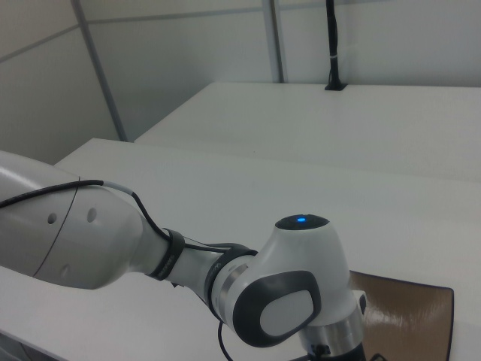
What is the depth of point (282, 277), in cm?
53.8
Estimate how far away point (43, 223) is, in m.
0.414
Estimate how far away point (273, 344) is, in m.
0.546
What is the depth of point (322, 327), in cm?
57.8
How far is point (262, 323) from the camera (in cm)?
52.1
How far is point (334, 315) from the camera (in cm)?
57.5
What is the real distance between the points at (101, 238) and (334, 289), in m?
0.292
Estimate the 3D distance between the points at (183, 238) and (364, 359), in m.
0.296
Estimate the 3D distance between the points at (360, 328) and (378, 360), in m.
0.096
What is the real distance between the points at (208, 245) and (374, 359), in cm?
29.6
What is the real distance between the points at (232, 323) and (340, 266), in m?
0.150
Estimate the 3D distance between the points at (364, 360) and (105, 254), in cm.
38.7
